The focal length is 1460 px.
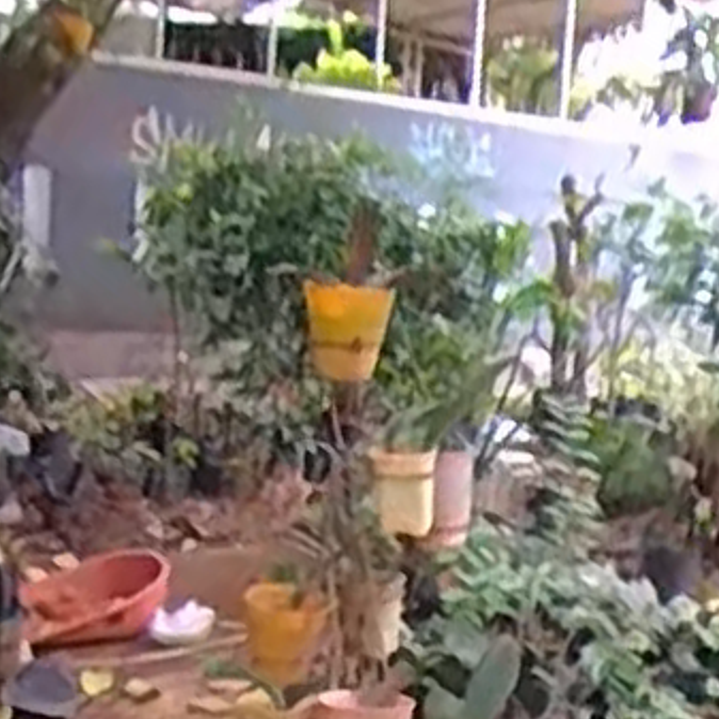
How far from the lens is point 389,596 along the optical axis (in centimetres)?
182.5

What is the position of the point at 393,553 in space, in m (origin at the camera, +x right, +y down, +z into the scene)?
(0.042, 0.240, 1.794)

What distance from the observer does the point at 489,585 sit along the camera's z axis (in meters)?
2.440

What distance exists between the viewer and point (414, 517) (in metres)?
1.713

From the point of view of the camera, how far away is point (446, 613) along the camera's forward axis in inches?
94.52

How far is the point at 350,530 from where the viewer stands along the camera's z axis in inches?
67.25

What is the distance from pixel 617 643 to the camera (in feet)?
6.774

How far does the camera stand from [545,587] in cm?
224.3

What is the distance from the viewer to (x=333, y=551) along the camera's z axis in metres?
1.784

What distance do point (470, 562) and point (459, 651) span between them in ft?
0.868

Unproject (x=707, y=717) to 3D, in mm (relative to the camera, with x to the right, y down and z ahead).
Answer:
(560, 577, 2278)

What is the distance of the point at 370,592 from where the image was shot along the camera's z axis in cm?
181.4

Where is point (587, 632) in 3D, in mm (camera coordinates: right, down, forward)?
(340, 407, 2132)
